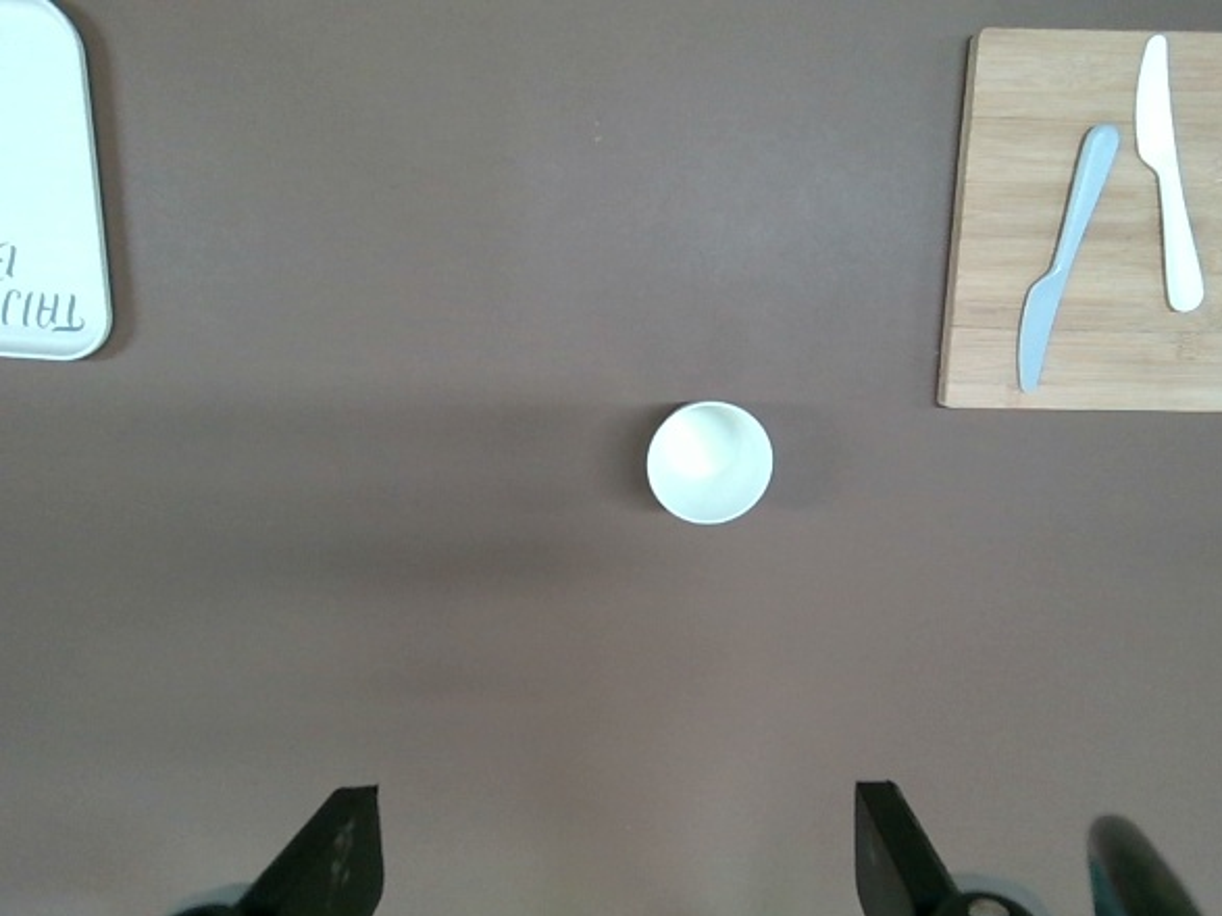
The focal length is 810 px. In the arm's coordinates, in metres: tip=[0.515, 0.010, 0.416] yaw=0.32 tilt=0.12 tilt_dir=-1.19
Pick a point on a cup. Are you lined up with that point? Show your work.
Cup: pixel (710, 452)
Spot straight below the gripper: (643, 465)
Error right in the image ≈ 0.046 m
Error up in the image ≈ -0.002 m
Image right, in the arm's axes = (cos(yaw), sin(yaw)) = (cos(0.32), sin(0.32)) = (0.949, 0.315)
Image up, in the arm's axes = (-sin(yaw), cos(yaw)) = (-0.315, 0.949)
Move = error right · image right + error up · image up = 0.046 · (0.949, 0.315) + (-0.002) · (-0.315, 0.949) = (0.044, 0.013) m
Target = tip + move = (0.515, 0.010) + (0.044, 0.013) = (0.559, 0.023) m
Distance to move = √(0.044² + 0.013²) = 0.046 m
Lined up (within 0.02 m)? 0.046 ≥ 0.02, so no
